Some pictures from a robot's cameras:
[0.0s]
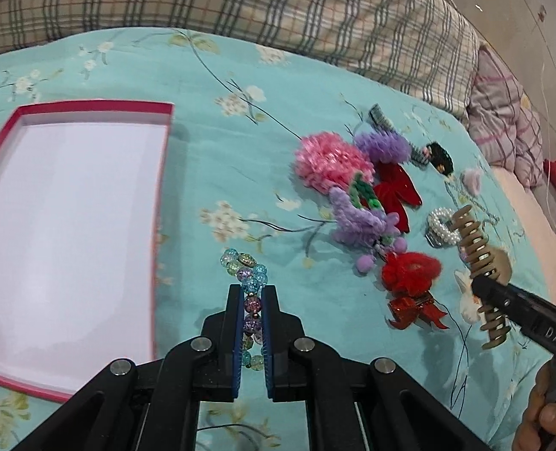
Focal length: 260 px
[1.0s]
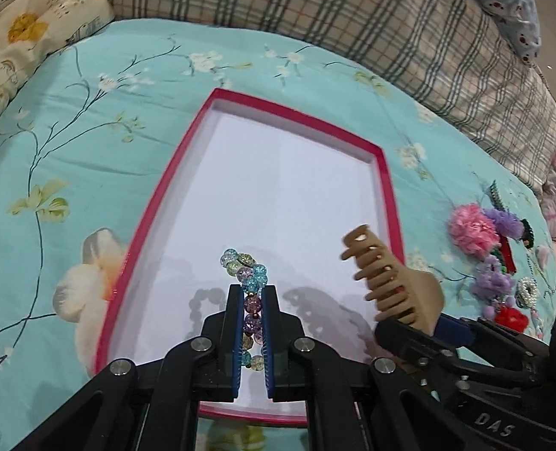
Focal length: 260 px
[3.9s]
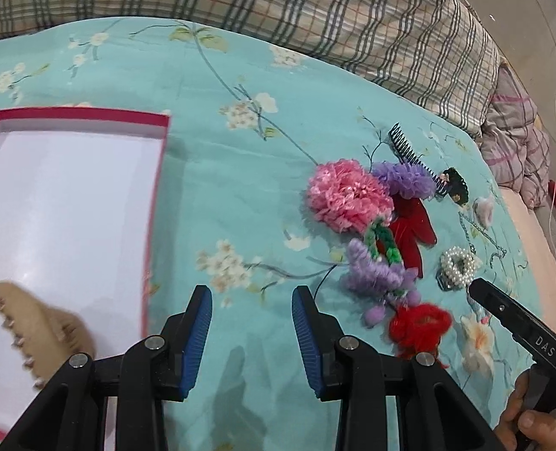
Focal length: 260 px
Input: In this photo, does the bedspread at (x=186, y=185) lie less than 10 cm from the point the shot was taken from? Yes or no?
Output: No
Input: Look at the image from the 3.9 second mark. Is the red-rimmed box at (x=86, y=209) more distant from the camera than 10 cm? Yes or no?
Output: Yes
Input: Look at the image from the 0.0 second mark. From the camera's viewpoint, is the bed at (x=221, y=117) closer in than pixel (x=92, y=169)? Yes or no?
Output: No
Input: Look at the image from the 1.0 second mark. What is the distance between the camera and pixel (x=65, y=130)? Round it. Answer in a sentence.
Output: Along the camera's viewing axis, pixel (x=65, y=130) is 20 cm out.
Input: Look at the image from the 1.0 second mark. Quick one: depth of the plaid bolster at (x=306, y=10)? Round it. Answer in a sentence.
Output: From the lens, the plaid bolster at (x=306, y=10) is about 32 cm away.
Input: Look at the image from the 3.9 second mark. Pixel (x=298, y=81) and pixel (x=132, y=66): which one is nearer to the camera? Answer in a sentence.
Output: Checking pixel (x=298, y=81) against pixel (x=132, y=66), the one with less depth is pixel (x=132, y=66).
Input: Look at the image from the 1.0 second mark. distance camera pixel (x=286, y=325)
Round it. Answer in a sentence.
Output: The picture puts pixel (x=286, y=325) at a depth of 9 cm.
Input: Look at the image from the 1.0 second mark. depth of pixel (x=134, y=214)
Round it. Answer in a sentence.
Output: Pixel (x=134, y=214) has a depth from the camera of 19 cm.
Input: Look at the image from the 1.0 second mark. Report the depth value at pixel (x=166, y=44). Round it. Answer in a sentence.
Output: Relative to the camera, pixel (x=166, y=44) sits at a depth of 29 cm.
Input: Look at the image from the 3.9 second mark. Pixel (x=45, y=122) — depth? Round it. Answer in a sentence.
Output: The camera is separated from pixel (x=45, y=122) by 17 cm.
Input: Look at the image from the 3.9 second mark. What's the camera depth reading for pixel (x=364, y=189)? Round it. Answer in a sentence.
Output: In camera coordinates, pixel (x=364, y=189) has a depth of 26 cm.
